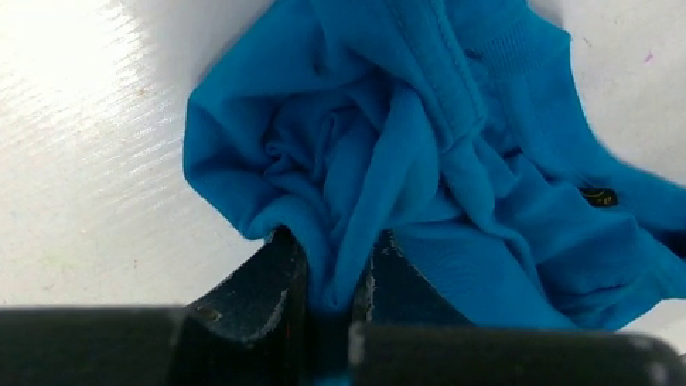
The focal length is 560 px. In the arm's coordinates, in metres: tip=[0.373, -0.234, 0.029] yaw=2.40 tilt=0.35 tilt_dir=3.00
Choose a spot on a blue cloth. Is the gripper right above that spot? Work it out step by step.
Blue cloth: at (400, 96)
Spot straight below the gripper: (330, 169)
Error right in the image ≈ 0.013 m
Error up in the image ≈ 0.038 m
Image right, in the arm's axes = (cos(yaw), sin(yaw)) = (cos(2.40), sin(2.40)) = (-0.737, 0.675)
Image up, in the arm's axes = (-sin(yaw), cos(yaw)) = (-0.675, -0.737)
Move = error right × image right + error up × image up = 0.013 × (-0.737, 0.675) + 0.038 × (-0.675, -0.737) = (-0.035, -0.019) m
Target = tip + move = (0.373, -0.234) + (-0.035, -0.019) = (0.338, -0.253) m
Length of the move = √((-0.035)² + (-0.019)²) = 0.040 m
Lined up (within 0.02 m)? 0.040 ≥ 0.02, so no
